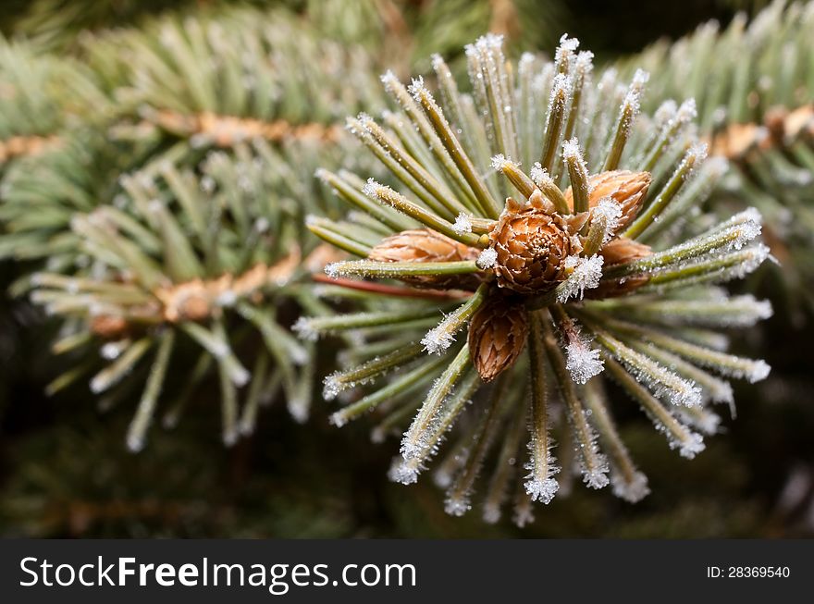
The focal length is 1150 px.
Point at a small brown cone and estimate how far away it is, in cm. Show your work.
Pixel: (427, 253)
Edges: (379, 242), (479, 279)
Size in the image = sqrt((479 - 379)^2 + (279 - 242)^2) = 107 px
Real size: about 1.1 cm
Depth = focal length * real size / size in the image = 1150 * 1.1 / 107 = 11.8 cm
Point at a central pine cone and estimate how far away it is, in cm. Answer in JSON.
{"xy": [530, 250], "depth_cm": 10.8}
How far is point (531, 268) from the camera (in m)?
0.108
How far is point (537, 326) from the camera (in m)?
0.119
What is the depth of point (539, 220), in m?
0.109
